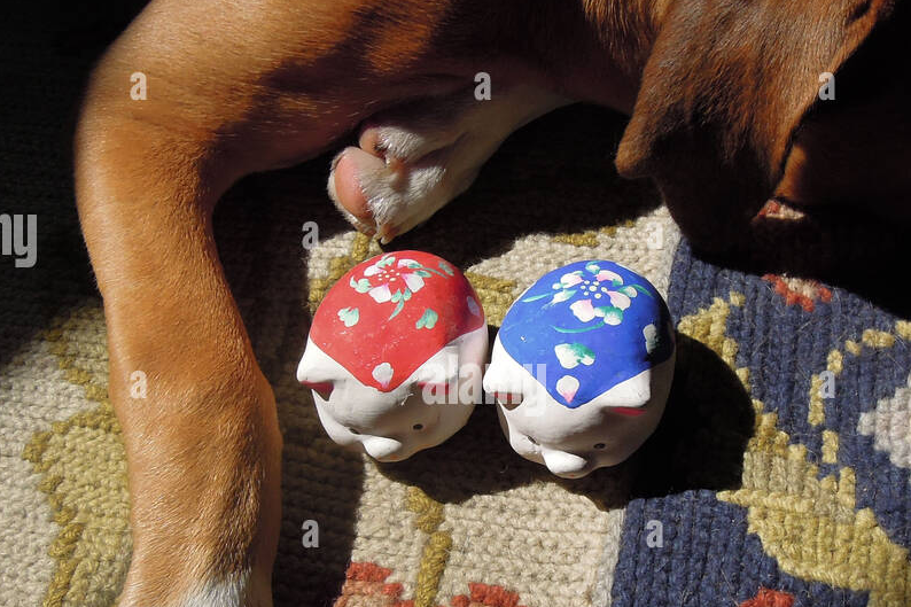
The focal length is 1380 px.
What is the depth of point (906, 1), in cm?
37.8
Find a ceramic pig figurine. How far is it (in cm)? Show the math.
Pixel: (583, 366)
Edge pixels: (549, 468), (617, 264)
Apparent size = sqrt((617 - 549)^2 + (468 - 264)^2) = 215 px
Actual size ≈ 6.0 cm
Distance = focal length * actual size / apparent size = 1380 * 6.0 / 215 = 38.5 cm
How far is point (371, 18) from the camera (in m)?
0.419
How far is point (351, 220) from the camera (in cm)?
45.8
